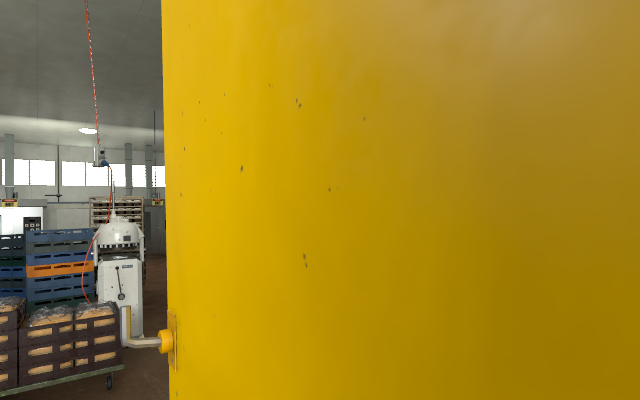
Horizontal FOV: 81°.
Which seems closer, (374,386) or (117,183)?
(374,386)

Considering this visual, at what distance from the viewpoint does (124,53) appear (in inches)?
270.96

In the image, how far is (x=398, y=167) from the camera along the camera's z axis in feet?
0.825

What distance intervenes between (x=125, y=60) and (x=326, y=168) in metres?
8.253

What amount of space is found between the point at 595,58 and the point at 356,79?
6.24 inches

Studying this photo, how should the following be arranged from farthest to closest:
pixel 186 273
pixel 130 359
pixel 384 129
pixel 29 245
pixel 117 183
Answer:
1. pixel 117 183
2. pixel 29 245
3. pixel 130 359
4. pixel 186 273
5. pixel 384 129

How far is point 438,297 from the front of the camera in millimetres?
226

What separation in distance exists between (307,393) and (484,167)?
0.264m

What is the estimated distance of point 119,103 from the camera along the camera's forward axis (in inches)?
383.61

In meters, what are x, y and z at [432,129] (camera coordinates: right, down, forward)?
(0.069, -0.043, 0.228)

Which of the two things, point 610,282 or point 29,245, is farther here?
point 29,245

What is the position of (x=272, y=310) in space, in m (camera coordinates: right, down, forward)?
(-0.051, 0.119, 0.401)

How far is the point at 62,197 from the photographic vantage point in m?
14.591

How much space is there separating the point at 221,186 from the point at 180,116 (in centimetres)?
25.1

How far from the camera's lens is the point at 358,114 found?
0.933 ft

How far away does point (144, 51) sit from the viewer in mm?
6833

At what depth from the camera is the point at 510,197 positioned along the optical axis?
0.621 ft

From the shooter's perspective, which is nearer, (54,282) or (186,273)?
(186,273)

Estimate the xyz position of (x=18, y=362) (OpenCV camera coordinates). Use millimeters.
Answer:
(-2093, 1128, 2596)

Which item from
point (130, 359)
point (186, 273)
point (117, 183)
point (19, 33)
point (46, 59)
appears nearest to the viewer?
point (186, 273)

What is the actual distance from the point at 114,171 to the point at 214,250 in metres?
17.540

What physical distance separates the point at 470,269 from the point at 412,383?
0.298 feet

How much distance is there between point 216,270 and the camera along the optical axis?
1.780 ft
